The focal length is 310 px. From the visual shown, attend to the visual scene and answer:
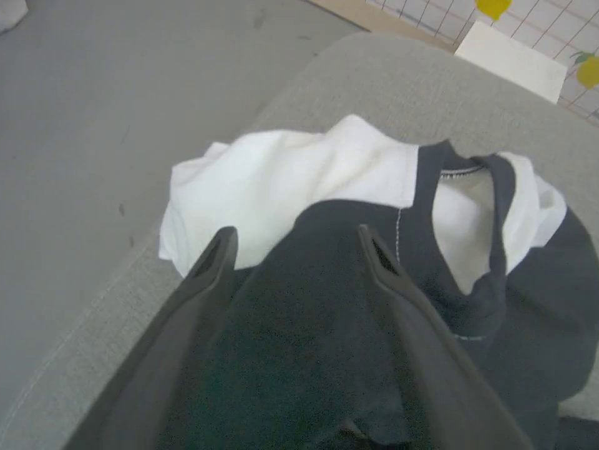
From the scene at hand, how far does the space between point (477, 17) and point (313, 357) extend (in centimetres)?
83.5

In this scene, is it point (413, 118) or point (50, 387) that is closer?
point (50, 387)

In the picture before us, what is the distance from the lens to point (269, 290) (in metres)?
0.126

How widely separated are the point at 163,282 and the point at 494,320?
19.1cm

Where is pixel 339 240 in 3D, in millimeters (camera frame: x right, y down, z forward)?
(17, 7, 131)

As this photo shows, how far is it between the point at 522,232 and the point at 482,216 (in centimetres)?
2.2

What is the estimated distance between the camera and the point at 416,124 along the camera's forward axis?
276mm

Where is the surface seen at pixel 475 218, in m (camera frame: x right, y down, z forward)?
(0.086, -0.003, 0.152)

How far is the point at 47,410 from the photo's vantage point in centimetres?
18.5

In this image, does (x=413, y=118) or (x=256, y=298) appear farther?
(x=413, y=118)

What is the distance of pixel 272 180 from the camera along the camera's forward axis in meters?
0.162

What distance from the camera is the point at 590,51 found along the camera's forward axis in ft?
1.935

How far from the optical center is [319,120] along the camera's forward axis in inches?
10.96

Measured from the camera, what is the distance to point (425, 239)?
0.463ft

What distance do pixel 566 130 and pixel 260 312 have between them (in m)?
0.334

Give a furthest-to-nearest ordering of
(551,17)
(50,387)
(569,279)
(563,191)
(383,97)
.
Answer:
(551,17) > (383,97) > (563,191) > (50,387) > (569,279)

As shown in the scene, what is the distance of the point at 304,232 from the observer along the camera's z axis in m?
0.132
